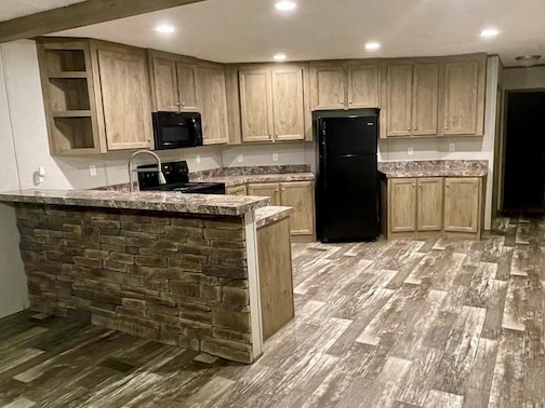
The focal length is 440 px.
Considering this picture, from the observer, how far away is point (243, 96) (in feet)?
19.2

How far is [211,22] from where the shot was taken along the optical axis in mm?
3589

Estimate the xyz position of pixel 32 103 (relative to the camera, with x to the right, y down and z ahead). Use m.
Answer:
(-2.07, -0.87, 3.91)

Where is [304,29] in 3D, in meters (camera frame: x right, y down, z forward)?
(0.29, -1.56, 3.91)

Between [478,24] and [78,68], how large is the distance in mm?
3660

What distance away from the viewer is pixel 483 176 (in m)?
5.37

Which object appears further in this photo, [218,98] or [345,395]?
[218,98]

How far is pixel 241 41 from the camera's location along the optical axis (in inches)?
173

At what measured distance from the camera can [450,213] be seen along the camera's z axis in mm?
5500

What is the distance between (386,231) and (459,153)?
1.50 metres

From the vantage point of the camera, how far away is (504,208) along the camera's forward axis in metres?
7.22

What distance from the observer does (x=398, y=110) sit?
5683 millimetres

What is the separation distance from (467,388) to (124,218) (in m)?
2.51

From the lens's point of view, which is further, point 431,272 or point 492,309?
point 431,272

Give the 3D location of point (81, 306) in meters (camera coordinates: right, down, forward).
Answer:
(-1.55, 0.84, 3.65)

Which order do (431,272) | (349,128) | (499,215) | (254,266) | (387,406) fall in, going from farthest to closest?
(499,215), (349,128), (431,272), (254,266), (387,406)

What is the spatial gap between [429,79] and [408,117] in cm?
54

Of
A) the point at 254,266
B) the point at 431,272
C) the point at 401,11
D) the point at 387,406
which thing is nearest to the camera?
the point at 387,406

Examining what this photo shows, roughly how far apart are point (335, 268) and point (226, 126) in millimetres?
2465

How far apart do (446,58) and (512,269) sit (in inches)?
109

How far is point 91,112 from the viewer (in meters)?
4.07

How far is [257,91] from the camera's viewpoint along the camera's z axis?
19.2 feet

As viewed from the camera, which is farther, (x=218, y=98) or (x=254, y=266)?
(x=218, y=98)
